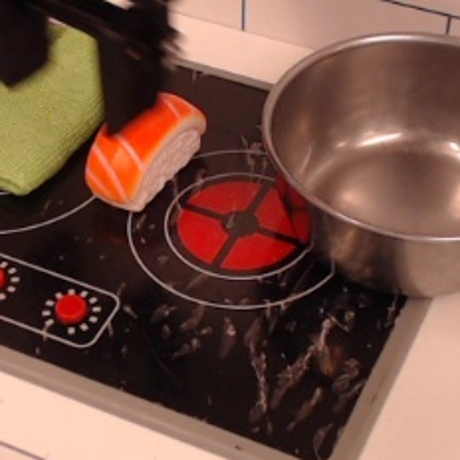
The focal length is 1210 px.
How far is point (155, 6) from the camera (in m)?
0.410
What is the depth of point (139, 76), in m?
0.448
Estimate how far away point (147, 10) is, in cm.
41.8
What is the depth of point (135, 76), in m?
0.429
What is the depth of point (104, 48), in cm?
42.2
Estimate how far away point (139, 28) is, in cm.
41.9
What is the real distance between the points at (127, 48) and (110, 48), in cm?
0.7
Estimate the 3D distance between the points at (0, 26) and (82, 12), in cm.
4.2
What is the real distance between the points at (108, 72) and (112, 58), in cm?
0.8
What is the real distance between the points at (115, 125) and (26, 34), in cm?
6.0
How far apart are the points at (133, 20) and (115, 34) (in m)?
0.008
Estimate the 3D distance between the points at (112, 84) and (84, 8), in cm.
2.9
